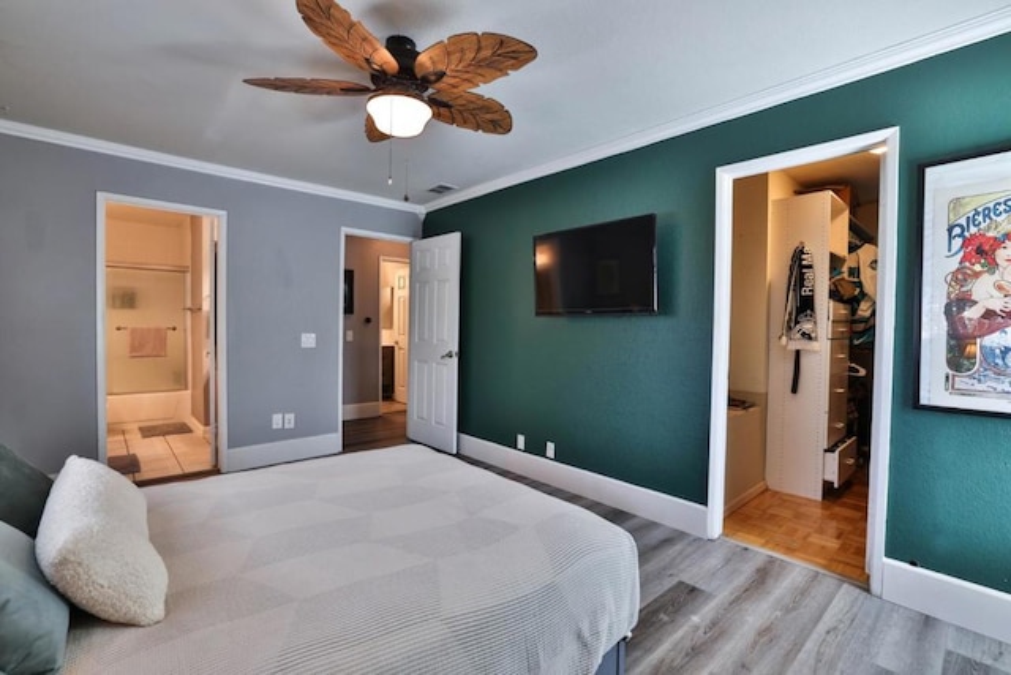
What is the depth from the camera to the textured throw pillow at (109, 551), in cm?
99.6
